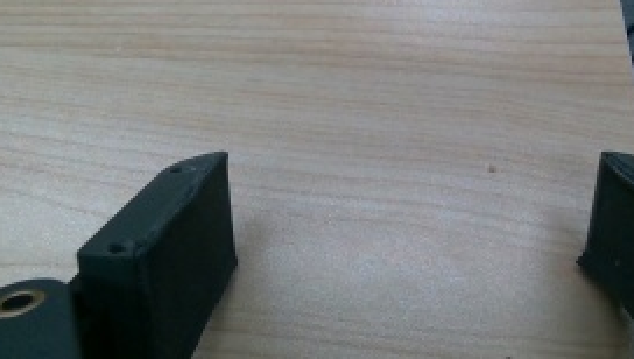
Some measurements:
Judging by eye, the spot at x=357, y=127 is 118mm from the camera.
The spot at x=45, y=29 appears at a camera distance of 141mm.
The range from the camera to the spot at x=560, y=280 is 97mm.
Comparing how far the spot at x=206, y=292 and the spot at x=276, y=15 are from the camera, the nearer is the spot at x=206, y=292.
From the viewpoint of this photo, the spot at x=329, y=82 is 125mm away.
The range from the camera to the spot at x=572, y=117 is 113mm.
